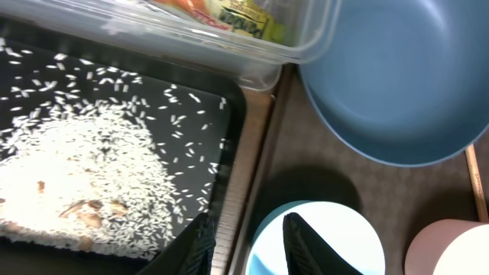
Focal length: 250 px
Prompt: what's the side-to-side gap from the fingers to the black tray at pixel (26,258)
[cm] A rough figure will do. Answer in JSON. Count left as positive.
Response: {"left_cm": 19}

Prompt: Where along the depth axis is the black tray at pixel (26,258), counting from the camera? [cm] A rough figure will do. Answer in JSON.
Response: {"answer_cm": 21}

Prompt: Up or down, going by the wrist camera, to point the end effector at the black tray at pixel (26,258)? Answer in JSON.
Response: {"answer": "down"}

